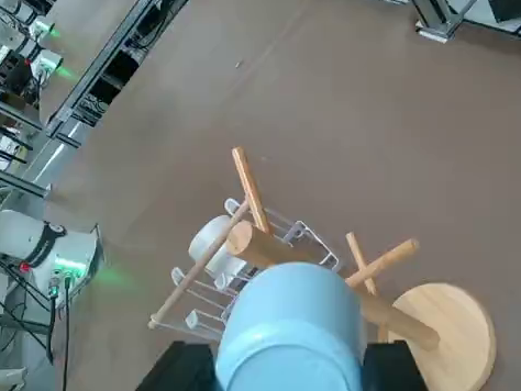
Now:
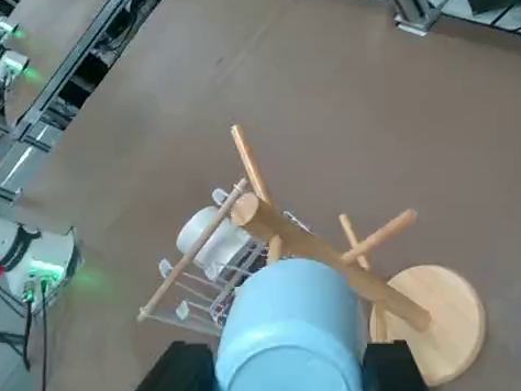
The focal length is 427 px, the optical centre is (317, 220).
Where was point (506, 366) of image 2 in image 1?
out of view
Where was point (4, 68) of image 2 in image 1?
[40, 67]
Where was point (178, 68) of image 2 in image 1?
[201, 70]
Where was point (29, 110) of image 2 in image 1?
[60, 108]
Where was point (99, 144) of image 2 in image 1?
[124, 144]
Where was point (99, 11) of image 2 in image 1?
[128, 11]
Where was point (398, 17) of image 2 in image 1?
[419, 22]
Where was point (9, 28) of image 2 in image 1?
[45, 27]
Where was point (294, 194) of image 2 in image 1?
[308, 203]
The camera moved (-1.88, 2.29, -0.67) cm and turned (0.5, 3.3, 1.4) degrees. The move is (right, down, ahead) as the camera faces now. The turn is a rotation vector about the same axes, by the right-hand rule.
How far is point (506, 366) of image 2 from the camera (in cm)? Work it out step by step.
In image 1: out of view, so can't triangulate
Depth ≈ 47.0 cm
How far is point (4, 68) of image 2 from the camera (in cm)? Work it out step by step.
In image 1: (40, 67)
Lens distortion: small
With the camera's turn undone = (40, 67) rotated by (-0.5, -3.3, -1.4) degrees = (1, 72)
Parallax in y = 72 - 68 = 4 px, too small to triangulate
Depth ≈ 257.6 cm
